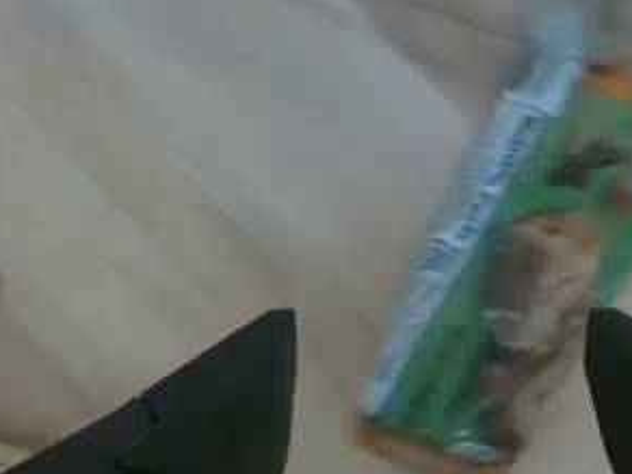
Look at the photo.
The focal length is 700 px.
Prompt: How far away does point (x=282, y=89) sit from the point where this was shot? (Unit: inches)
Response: I'd say 5.9 in.

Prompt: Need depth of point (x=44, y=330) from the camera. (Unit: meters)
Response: Approximately 0.154 m.

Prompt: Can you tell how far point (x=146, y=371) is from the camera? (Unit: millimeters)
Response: It's roughly 153 mm from the lens.

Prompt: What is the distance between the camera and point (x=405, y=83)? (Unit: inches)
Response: The depth is 5.8 in.

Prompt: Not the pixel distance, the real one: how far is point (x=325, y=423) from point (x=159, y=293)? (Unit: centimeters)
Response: 4.5 cm or so.

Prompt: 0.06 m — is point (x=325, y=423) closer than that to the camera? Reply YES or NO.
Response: NO

